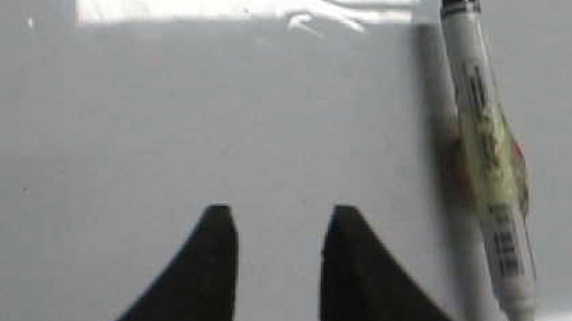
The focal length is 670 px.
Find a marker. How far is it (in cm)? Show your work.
Location: (493, 154)
Opposite edges: (471, 189), (524, 180)
Size in pixels = √((524 - 471)² + (189 - 180)²) = 54 px
Physical size ≈ 2.0 cm
Depth = focal length × physical size / size in pixels = 670 × 2.0 / 54 = 24.8 cm
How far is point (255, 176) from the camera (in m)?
0.228
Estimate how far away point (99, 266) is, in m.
0.206
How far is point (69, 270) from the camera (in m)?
0.205
